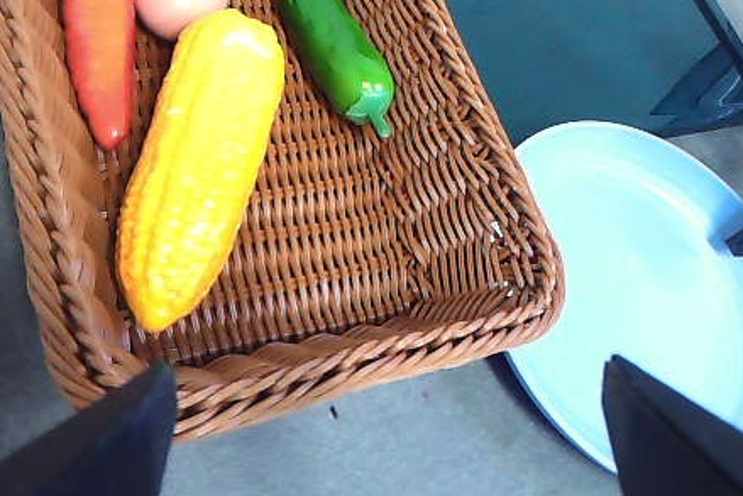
How wide is the corn, for grasping purposes? Tell me briefly.
Probably around 4.3cm.
What's the end-to-end length of the corn? Tell me briefly.
Approximately 13.1cm.
Not the pixel distance, the real one: how far is the green pepper at (342, 60) from the plate at (715, 322)? Tell me briefly.
24.9cm
